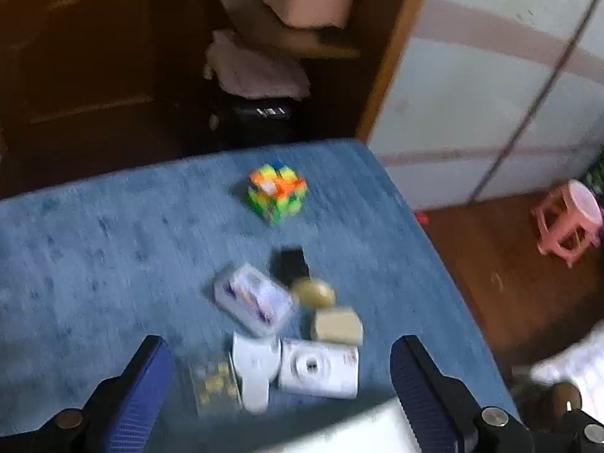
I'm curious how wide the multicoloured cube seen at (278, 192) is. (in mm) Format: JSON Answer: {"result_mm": 83}
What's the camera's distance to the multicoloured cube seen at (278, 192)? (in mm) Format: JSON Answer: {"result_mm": 487}
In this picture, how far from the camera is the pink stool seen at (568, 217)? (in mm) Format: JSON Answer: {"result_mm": 1340}
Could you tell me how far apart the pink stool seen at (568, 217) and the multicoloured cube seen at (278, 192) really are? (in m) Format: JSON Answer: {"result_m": 1.570}
